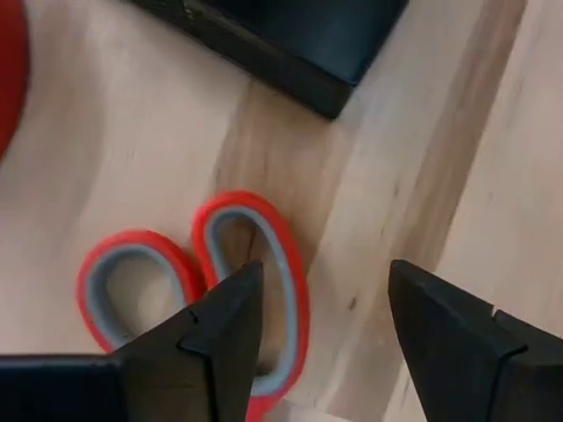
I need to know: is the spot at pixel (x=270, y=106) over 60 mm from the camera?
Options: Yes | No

Yes

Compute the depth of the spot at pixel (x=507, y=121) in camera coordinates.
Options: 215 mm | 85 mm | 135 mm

135 mm

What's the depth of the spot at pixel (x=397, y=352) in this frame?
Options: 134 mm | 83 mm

134 mm

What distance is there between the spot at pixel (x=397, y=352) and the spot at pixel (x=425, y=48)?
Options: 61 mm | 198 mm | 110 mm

110 mm

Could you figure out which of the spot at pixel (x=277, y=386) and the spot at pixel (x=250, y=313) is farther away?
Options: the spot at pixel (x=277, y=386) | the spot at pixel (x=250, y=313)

the spot at pixel (x=277, y=386)

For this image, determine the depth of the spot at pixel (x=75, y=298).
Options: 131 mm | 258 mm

131 mm

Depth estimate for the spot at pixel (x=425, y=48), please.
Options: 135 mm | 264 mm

135 mm

